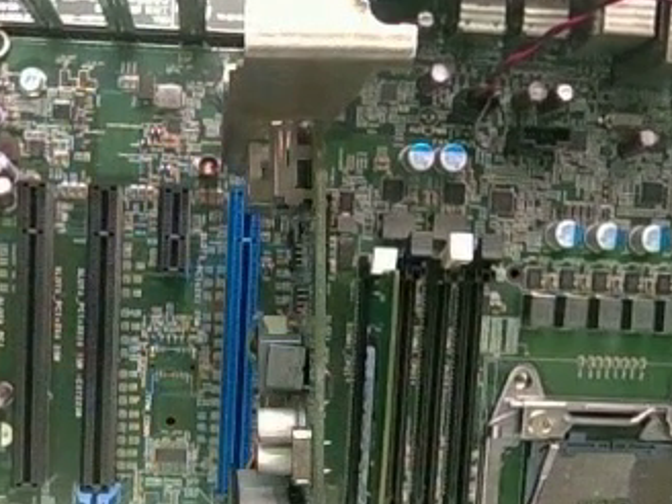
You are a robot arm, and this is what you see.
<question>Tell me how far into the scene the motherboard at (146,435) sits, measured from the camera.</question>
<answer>around 23.5 centimetres</answer>
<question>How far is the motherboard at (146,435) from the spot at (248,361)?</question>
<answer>around 3.8 centimetres</answer>
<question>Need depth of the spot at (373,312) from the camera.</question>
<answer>around 23.4 centimetres</answer>
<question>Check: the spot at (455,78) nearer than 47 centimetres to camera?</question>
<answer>yes</answer>
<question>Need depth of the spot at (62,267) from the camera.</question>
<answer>around 23.2 centimetres</answer>
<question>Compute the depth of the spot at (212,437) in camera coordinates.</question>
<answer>around 23.9 centimetres</answer>
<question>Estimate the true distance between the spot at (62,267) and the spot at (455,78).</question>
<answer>around 12.9 centimetres</answer>
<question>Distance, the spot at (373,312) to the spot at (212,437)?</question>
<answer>around 6.2 centimetres</answer>
